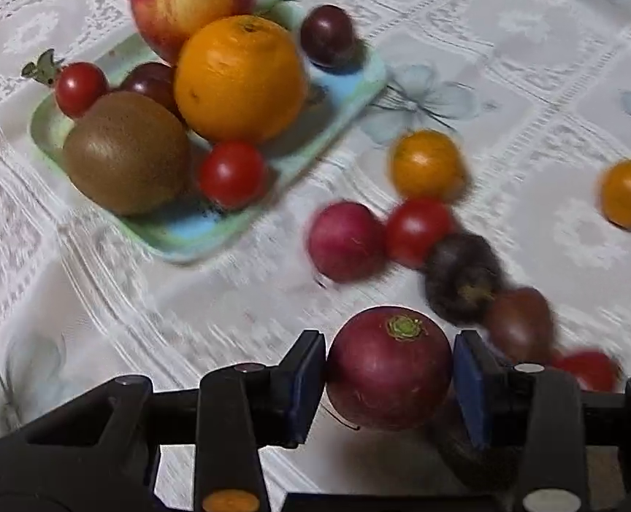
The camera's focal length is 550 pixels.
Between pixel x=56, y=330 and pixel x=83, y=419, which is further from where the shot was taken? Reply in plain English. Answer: Probably pixel x=56, y=330.
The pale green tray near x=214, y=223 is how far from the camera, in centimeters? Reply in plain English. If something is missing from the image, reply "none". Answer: Its depth is about 26.0 cm.
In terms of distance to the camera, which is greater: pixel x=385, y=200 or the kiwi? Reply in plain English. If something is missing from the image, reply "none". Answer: Pixel x=385, y=200, by depth.
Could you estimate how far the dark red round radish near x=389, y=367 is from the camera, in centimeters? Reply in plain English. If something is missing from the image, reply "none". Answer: Estimated at 14.0 cm.
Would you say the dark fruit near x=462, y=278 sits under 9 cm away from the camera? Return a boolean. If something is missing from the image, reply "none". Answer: false
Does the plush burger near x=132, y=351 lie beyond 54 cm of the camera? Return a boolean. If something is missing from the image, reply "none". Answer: none
